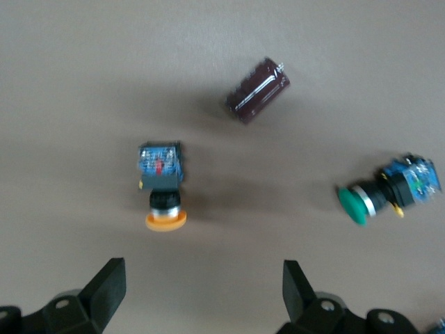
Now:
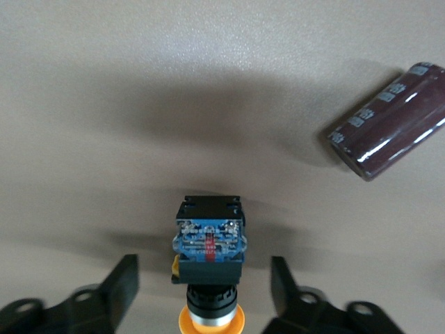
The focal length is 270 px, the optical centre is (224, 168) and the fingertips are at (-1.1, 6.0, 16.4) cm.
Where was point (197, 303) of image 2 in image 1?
[154, 201]
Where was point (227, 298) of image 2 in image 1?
[172, 198]
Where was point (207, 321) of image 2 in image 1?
[161, 211]
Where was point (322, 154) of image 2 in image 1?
[225, 113]
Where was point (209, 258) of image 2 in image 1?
[158, 173]
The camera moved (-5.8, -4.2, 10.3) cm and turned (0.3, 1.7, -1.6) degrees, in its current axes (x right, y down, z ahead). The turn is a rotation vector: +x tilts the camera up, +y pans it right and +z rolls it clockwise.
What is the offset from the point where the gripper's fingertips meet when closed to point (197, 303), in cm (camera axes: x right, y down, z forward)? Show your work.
In image 1: (154, 201)
Lens distortion: small
With the camera's turn undone = (154, 201) rotated by (-0.3, -1.7, 1.6) degrees = (144, 201)
Shift in y = 201 - 303 = -102 px
Pixels from centre = 201 - 168 = 33 px
Depth = (focal length * move down - pixels from centre * move ahead) / shift = (270 * (-4.2) - 33 * 10.3) / (-102) = (-1134 - 339.9) / (-102) = -1473.9 / (-102) = 14.5 cm
Right of the camera = (x - centre x) * depth / focal length = (197 - 224) * 14.5 / 270 = -1.4 cm
Down from the camera = (y - centre y) * depth / focal length = (303 - 168) * 14.5 / 270 = 7.2 cm
From the fingertips = (right, down, depth) - fingertips = (-1.4, 7.2, 14.5) - (-1.1, 6.0, 16.4) = (-0.3, 1.2, -1.9) cm
Between the fingers? maybe
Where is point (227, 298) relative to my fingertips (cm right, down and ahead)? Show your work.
In image 1: (172, 198)
Lens distortion: small
With the camera's turn undone = (172, 198) rotated by (-0.3, -1.7, 1.6) degrees = (163, 198)
Shift in y = 198 - 298 = -100 px
Pixels from centre = 198 - 168 = 30 px
Depth = (focal length * move down - pixels from centre * move ahead) / shift = (270 * (-4.2) - 30 * 10.3) / (-100) = (-1134 - 309) / (-100) = -1443 / (-100) = 14.4 cm
Right of the camera = (x - centre x) * depth / focal length = (227 - 224) * 14.4 / 270 = 0.2 cm
Down from the camera = (y - centre y) * depth / focal length = (298 - 168) * 14.4 / 270 = 6.9 cm
From the fingertips = (right, down, depth) - fingertips = (0.2, 6.9, 14.4) - (-1.1, 6.0, 16.4) = (1.3, 0.9, -2.0) cm
Between the fingers? yes
